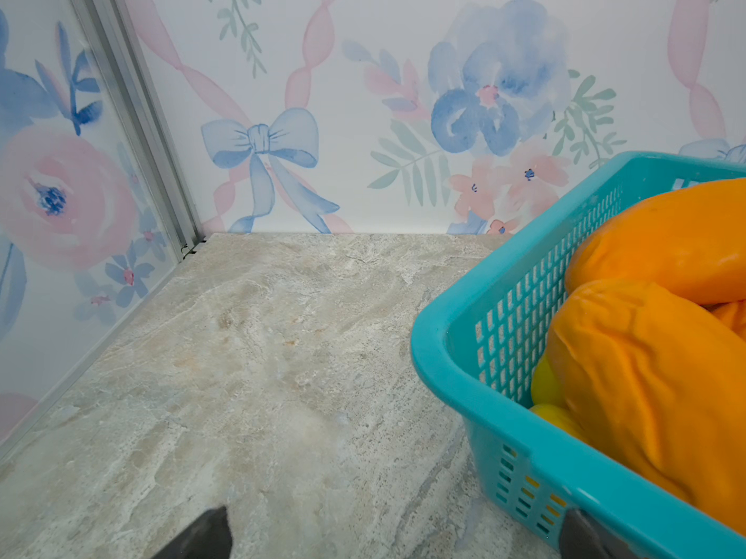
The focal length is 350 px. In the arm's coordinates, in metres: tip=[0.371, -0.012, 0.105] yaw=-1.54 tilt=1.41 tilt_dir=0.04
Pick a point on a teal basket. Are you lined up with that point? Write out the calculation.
Teal basket: at (480, 330)
Spot straight below the gripper: below the picture
Offset right in the picture ≈ 0.041 m
Offset up in the picture ≈ 0.091 m
Picture right, in the arm's axes = (cos(yaw), sin(yaw)) = (cos(-1.54), sin(-1.54)) = (0.031, -1.000)
Picture up, in the arm's axes = (-sin(yaw), cos(yaw)) = (1.000, 0.031)
Move = offset right × picture right + offset up × picture up = 0.041 × (0.031, -1.000) + 0.091 × (1.000, 0.031) = (0.092, -0.038) m
New position = tip + move = (0.371, -0.012) + (0.092, -0.038) = (0.463, -0.050) m
Distance to move = √(0.092² + (-0.038)²) = 0.100 m
Lined up (within 0.02 m)? 0.100 ≥ 0.02, so no
